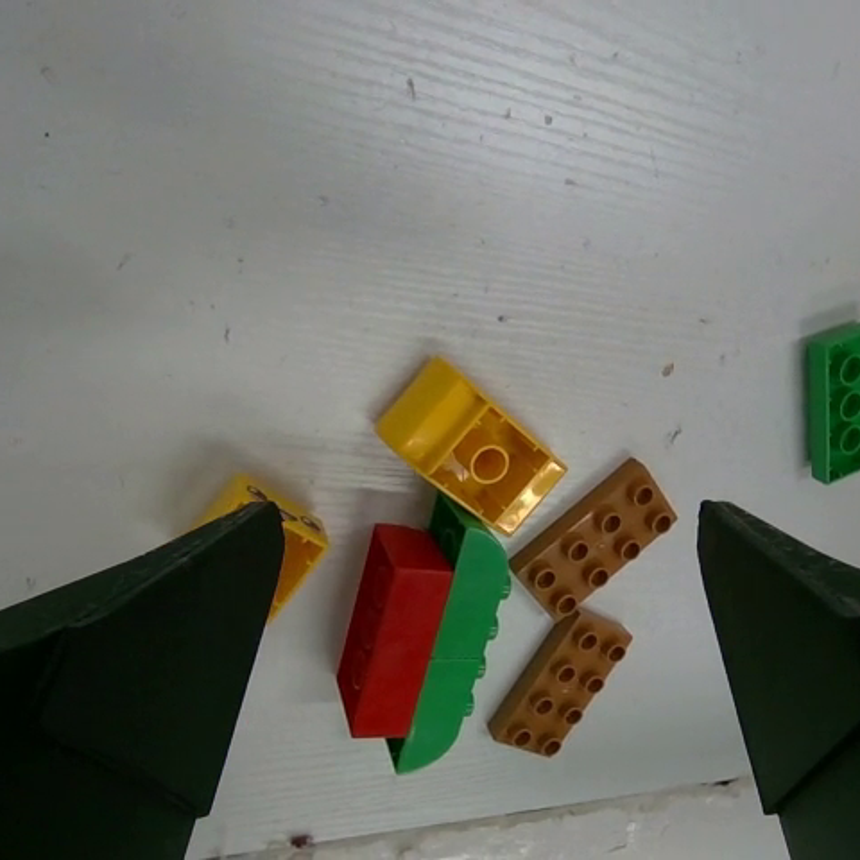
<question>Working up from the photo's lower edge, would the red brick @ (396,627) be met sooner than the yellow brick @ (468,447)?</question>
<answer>yes</answer>
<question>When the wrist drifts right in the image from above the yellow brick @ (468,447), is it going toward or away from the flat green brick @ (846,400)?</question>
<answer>toward</answer>
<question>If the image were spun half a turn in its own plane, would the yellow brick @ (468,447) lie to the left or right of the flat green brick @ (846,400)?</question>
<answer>right</answer>
